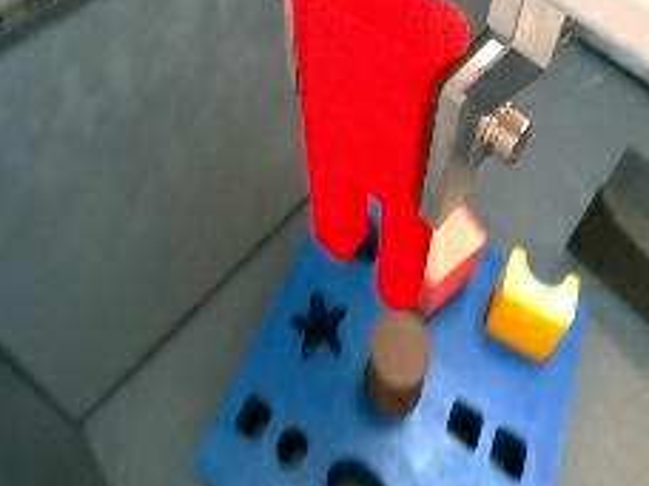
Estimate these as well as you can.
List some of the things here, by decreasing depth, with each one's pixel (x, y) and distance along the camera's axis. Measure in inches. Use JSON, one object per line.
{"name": "yellow block", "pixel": [530, 316], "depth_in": 12.4}
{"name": "brown cylinder", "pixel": [399, 348], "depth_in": 11.5}

